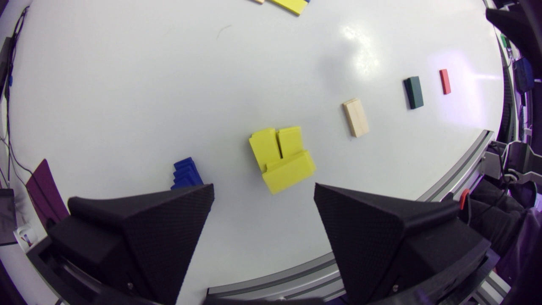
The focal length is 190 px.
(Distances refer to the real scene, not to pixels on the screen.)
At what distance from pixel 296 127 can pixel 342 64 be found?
0.09m

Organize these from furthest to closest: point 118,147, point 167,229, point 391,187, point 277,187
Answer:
point 391,187 → point 118,147 → point 277,187 → point 167,229

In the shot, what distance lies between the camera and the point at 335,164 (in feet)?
0.68

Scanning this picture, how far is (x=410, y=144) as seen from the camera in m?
0.21

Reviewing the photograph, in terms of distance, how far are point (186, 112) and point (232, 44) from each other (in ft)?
0.28

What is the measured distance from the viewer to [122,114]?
0.603 ft

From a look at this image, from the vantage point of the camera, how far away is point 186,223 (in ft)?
0.26

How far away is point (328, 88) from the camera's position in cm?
19.4

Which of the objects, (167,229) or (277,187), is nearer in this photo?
(167,229)

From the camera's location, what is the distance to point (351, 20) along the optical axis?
0.595ft

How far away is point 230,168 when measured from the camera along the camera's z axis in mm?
202

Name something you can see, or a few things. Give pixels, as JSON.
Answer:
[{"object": "red brick", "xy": [445, 81]}]

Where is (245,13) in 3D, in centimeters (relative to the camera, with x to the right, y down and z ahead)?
(-1.8, -13.5, 17.5)

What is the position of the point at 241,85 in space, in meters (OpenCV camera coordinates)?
(-0.022, -0.053, 0.188)

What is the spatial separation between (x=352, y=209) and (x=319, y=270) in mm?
202

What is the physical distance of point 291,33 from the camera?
0.18 meters

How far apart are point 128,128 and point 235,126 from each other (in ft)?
0.43

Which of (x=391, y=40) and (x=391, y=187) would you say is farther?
(x=391, y=187)
